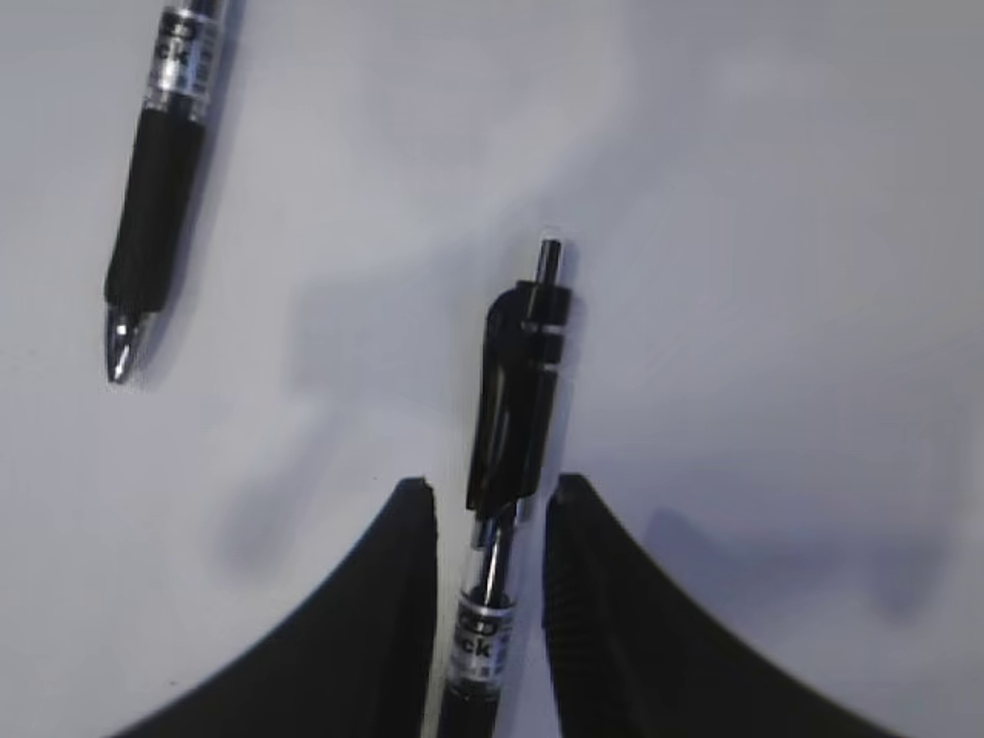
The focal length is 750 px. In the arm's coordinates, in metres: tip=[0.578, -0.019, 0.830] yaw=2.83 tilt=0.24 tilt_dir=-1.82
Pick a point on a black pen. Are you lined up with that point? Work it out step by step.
Black pen: at (514, 400)
Where the gripper would land: (487, 436)
Offset right in the picture ≈ 0.006 m
Offset up in the picture ≈ 0.007 m
Picture right, in the arm's axes = (cos(yaw), sin(yaw)) = (cos(2.83), sin(2.83)) = (-0.952, 0.307)
Picture up, in the arm's axes = (-sin(yaw), cos(yaw)) = (-0.307, -0.952)
Move = offset right × picture right + offset up × picture up = 0.006 × (-0.952, 0.307) + 0.007 × (-0.307, -0.952) = (-0.008, -0.005) m
New position = tip + move = (0.578, -0.019) + (-0.008, -0.005) = (0.570, -0.024) m
Distance to move = √((-0.008)² + (-0.005)²) = 0.009 m
Lined up (within 0.02 m)? 0.009 < 0.02, so yes
